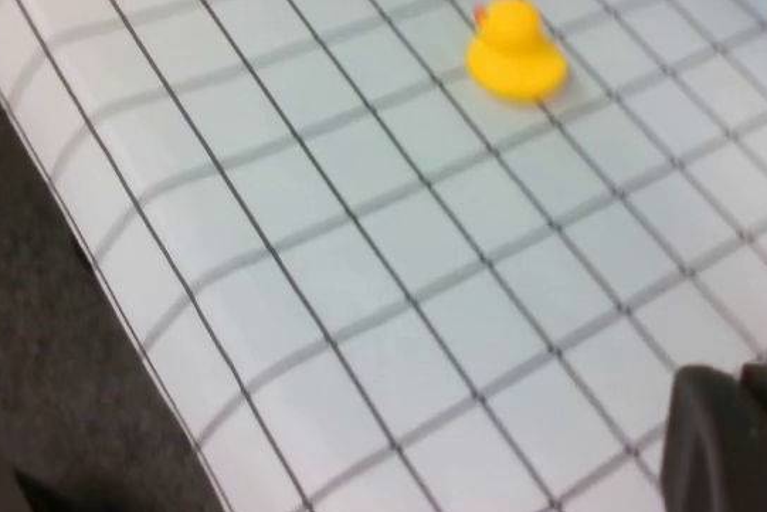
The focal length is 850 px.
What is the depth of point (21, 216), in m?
1.246
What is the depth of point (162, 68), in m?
0.398
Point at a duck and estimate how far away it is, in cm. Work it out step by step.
Location: (515, 53)
Opposite edges: (484, 10), (539, 101)
Span in the image = sqrt((539 - 484)^2 + (101 - 10)^2) = 106 px
True span: about 5.1 cm
Distance from the camera = focal length * true span / span in the image = 850 * 5.1 / 106 = 40.9 cm
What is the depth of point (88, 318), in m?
1.180
